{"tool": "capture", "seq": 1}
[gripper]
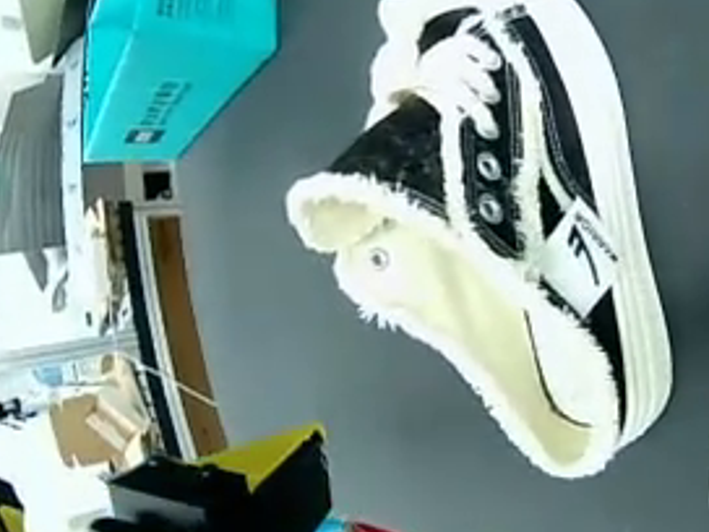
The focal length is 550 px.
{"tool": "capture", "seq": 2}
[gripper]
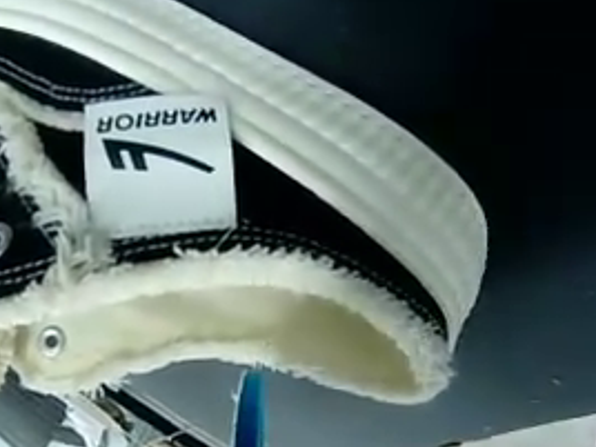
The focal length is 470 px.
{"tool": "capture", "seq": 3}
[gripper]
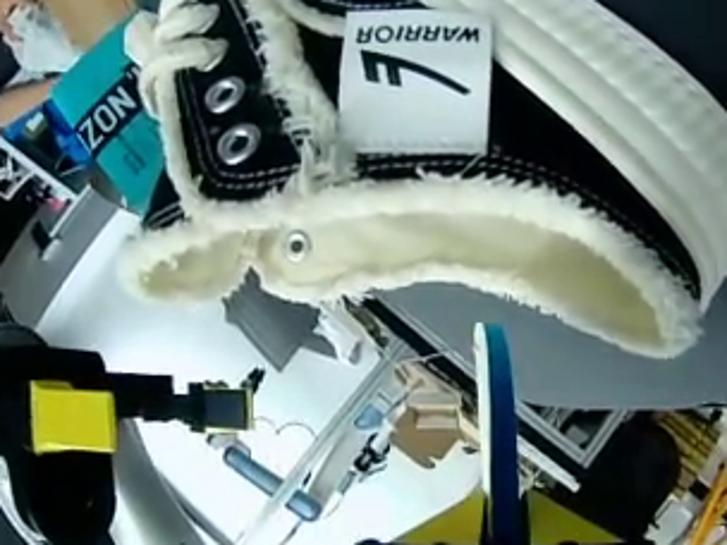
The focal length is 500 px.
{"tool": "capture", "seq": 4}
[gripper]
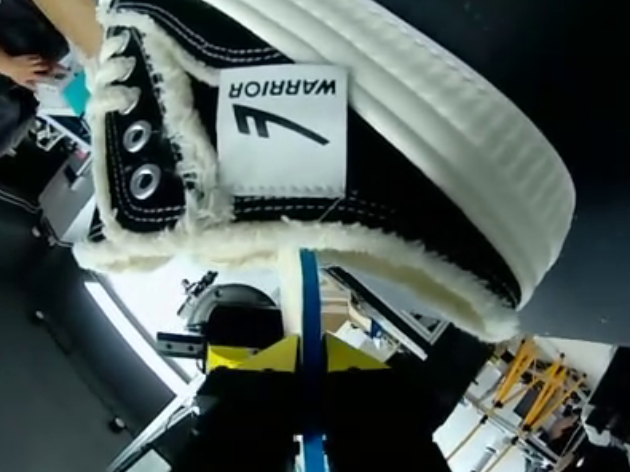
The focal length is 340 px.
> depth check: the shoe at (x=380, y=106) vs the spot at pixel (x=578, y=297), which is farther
the spot at pixel (x=578, y=297)
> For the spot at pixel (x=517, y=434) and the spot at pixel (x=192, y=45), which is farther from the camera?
the spot at pixel (x=517, y=434)
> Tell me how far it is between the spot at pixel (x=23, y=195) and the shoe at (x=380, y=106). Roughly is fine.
465 centimetres
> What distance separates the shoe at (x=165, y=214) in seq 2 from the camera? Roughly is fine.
11 centimetres
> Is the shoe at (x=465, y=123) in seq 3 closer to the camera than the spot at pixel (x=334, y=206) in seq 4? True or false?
false
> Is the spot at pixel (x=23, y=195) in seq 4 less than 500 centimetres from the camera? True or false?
true
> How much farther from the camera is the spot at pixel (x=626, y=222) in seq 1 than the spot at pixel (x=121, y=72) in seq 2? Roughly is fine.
9 centimetres
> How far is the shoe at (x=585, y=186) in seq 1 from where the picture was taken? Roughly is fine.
21 centimetres
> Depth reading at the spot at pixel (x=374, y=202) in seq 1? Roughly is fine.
19 centimetres
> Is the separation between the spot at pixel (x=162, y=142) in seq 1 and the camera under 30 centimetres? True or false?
false
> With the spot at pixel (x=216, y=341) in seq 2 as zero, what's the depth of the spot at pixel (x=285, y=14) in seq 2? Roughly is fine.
-3 centimetres
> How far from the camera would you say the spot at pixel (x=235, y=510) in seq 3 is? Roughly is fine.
327 centimetres
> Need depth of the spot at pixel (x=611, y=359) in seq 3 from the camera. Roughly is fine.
28 centimetres
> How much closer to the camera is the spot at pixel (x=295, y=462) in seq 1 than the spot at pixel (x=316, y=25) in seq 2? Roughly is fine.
2 centimetres
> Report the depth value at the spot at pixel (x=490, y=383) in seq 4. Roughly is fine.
275 centimetres
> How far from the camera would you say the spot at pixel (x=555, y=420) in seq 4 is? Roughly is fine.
227 centimetres
